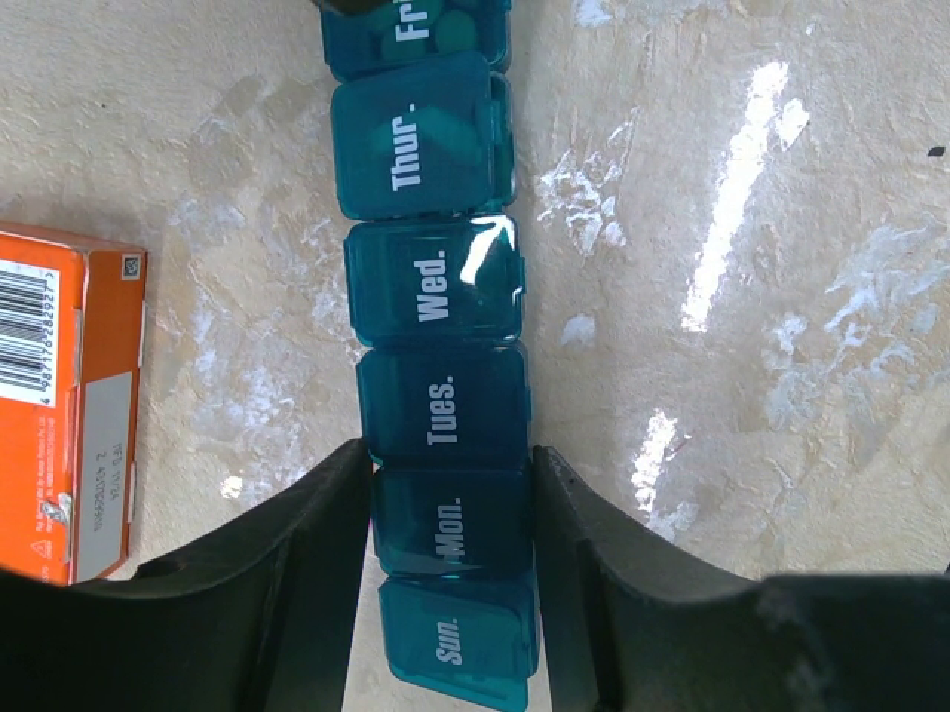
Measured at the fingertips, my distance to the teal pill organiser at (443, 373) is 2.8 cm.
